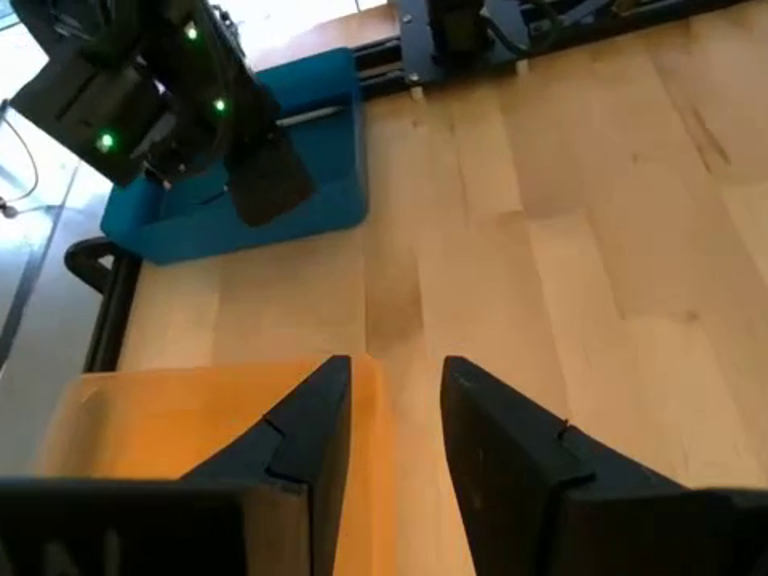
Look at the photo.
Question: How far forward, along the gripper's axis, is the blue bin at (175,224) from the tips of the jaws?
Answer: 366 mm

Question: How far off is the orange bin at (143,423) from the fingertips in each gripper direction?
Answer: left 189 mm, down 198 mm, forward 278 mm

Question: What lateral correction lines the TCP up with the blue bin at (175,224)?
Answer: left 172 mm

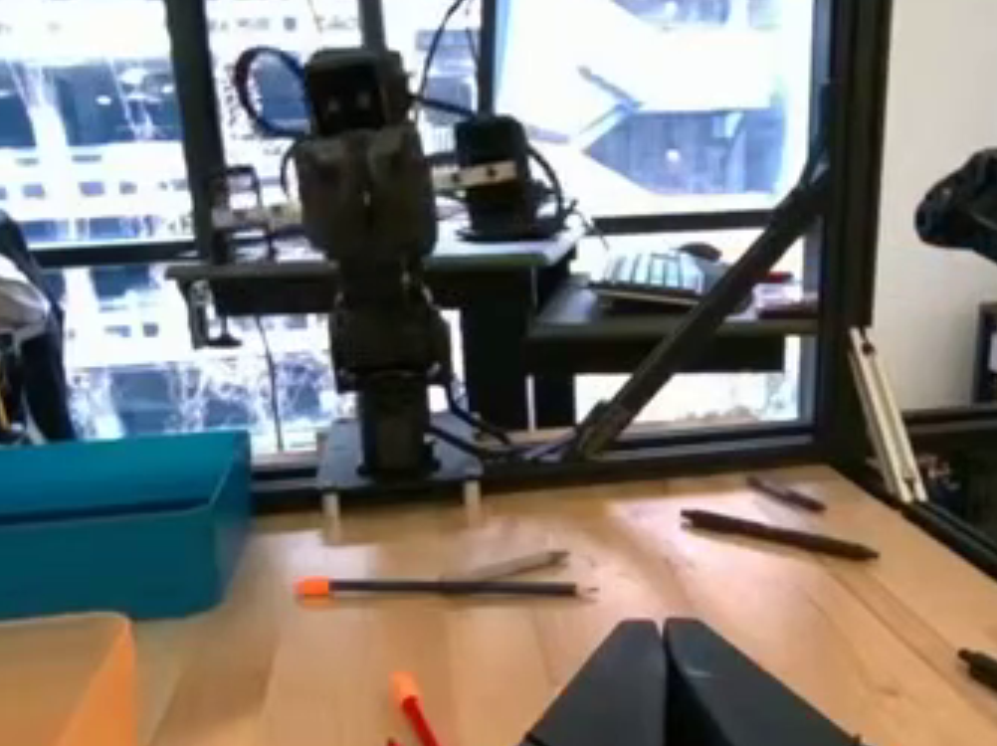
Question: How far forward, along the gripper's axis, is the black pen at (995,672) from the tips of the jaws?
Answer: 315 mm

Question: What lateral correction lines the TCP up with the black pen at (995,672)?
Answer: right 192 mm

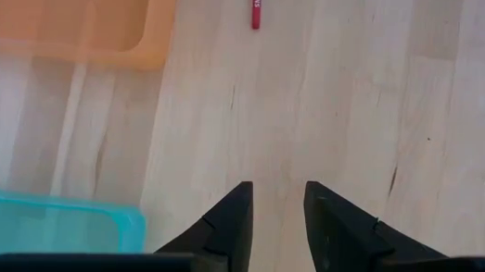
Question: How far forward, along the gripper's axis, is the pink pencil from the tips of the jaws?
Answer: 232 mm

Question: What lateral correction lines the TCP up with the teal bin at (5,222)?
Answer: left 261 mm

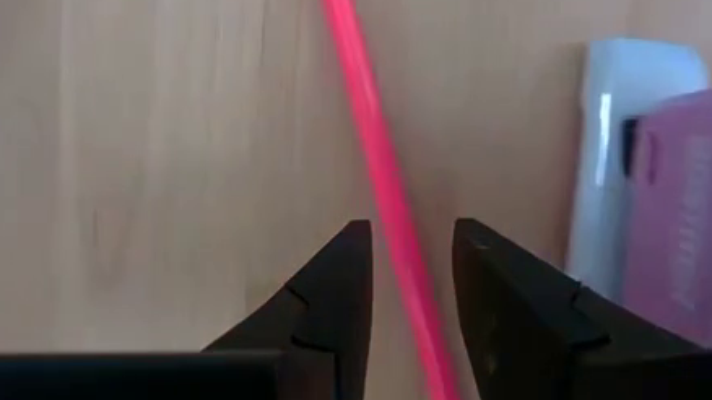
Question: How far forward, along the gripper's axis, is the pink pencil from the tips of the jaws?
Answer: 23 mm

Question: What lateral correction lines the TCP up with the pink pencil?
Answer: left 2 mm

